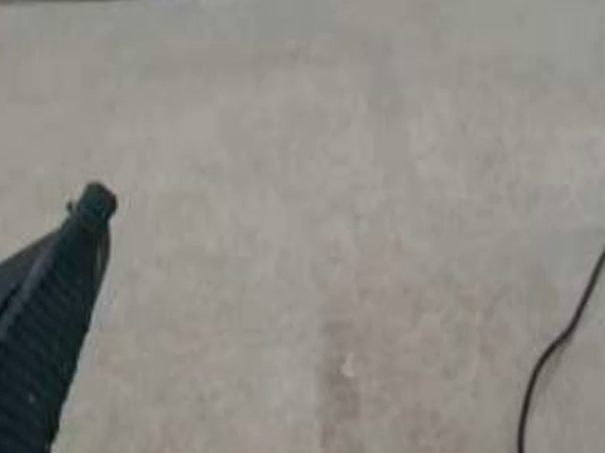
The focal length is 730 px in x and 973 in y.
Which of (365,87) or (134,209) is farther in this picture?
(365,87)

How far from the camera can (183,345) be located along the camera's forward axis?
75.5 cm

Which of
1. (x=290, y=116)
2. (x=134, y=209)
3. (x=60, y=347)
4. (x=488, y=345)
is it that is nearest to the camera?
(x=60, y=347)

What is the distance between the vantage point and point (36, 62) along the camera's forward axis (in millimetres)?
1326

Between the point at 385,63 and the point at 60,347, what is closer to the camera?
the point at 60,347

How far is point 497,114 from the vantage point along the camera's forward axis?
1091mm

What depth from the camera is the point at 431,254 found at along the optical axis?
2.763ft

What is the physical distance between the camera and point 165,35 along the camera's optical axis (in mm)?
1384

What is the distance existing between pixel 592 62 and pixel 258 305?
746 mm

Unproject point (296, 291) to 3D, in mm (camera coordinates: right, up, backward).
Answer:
(-6, -55, -810)

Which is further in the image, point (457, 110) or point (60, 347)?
point (457, 110)

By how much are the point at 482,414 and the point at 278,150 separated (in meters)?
0.480

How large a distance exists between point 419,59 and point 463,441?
71.6 centimetres

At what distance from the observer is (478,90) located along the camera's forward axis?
3.790ft

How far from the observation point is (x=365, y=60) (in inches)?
49.79

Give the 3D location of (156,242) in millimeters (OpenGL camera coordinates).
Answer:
(-172, -16, -896)

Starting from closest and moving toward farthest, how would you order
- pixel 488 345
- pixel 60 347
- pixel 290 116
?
1. pixel 60 347
2. pixel 488 345
3. pixel 290 116

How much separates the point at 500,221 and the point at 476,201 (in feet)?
0.141

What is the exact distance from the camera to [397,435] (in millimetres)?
649

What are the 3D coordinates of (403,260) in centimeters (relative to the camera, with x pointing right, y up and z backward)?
(11.6, -3.1, -84.0)

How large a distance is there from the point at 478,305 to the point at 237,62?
0.654m

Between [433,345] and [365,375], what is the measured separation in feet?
0.249

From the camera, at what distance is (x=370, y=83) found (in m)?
1.191
